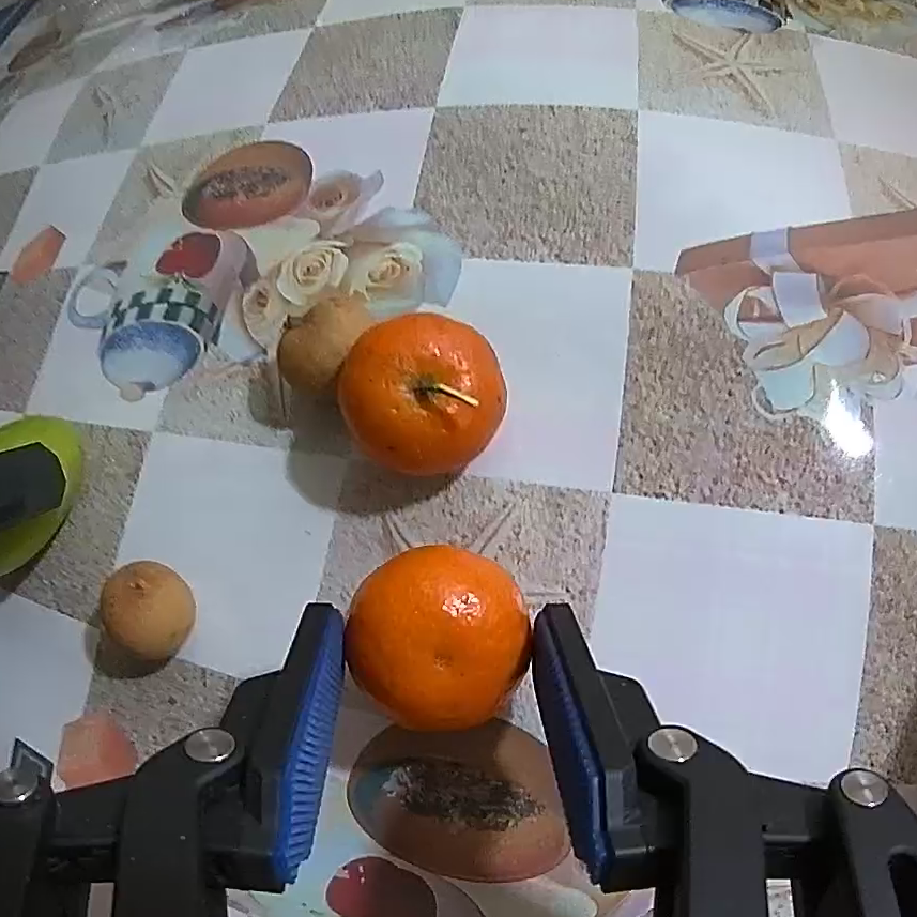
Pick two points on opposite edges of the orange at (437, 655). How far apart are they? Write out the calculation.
Physical size ≈ 3.6 cm
Opposite edges: (437, 545), (437, 730)
Apparent size = 730 - 545 = 185 px
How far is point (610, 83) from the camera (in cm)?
18.8
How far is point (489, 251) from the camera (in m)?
0.18
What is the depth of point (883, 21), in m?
0.18
